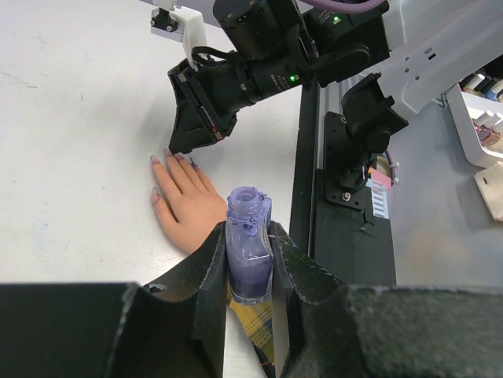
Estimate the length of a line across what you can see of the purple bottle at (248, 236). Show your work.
Actual size: about 4.9 cm
Edges: (248, 186), (250, 304)
Size in pixels = sqrt((250 - 248)^2 + (304 - 186)^2) = 118 px
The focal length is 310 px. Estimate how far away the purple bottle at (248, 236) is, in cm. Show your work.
Depth = focal length * actual size / size in pixels = 310 * 4.9 / 118 = 12.9 cm
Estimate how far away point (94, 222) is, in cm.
37.3
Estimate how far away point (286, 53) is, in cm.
31.0
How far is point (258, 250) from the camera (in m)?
0.117
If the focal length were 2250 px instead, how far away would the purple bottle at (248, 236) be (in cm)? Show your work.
Depth = focal length * actual size / size in pixels = 2250 * 4.9 / 118 = 93.4 cm
